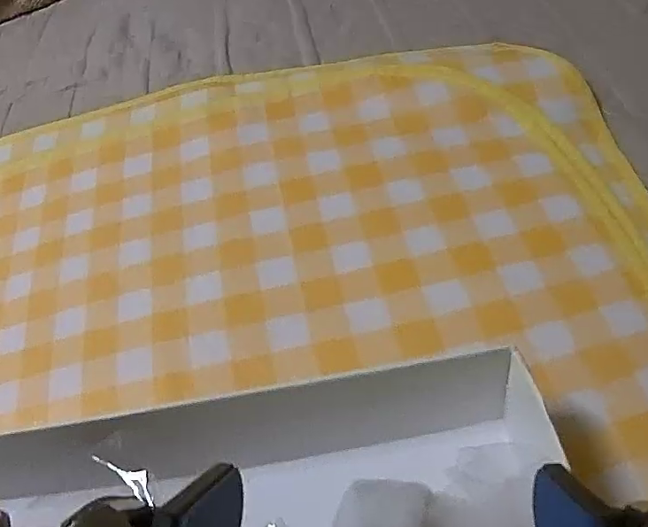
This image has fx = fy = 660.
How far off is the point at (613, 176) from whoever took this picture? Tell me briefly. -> Looks like 34.4 centimeters.
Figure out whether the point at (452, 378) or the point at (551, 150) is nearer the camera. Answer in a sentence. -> The point at (452, 378) is nearer.
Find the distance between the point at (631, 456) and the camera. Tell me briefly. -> Looks like 23.6 centimeters.
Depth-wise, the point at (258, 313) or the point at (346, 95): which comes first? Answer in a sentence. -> The closer one is the point at (258, 313).
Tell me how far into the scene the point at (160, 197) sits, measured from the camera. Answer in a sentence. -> Its depth is about 38.4 centimeters.
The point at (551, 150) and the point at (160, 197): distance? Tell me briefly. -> Just about 23.0 centimeters.
